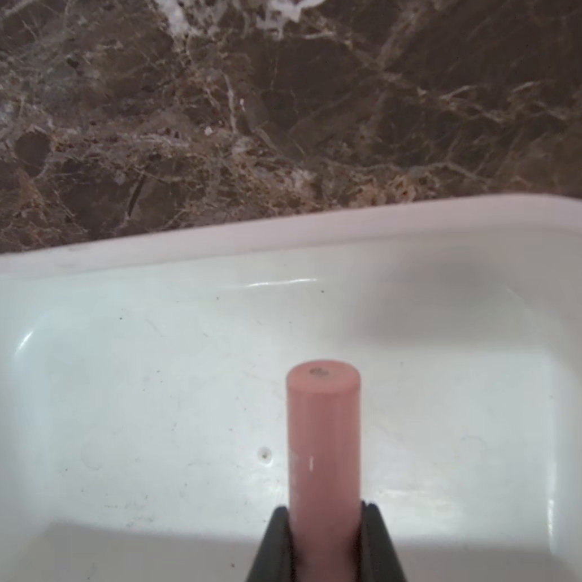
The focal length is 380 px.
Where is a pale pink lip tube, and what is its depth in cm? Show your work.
Position in the image: (322, 383)
Opposite edges: (290, 488), (359, 487)
Size in the image = √((359 - 290)² + (488 - 487)²) = 69 px
True size ≈ 1.5 cm
Depth = focal length × true size / size in the image = 380 × 1.5 / 69 = 8.3 cm
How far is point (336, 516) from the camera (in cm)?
7.8
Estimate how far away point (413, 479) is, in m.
0.142
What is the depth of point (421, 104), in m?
0.130
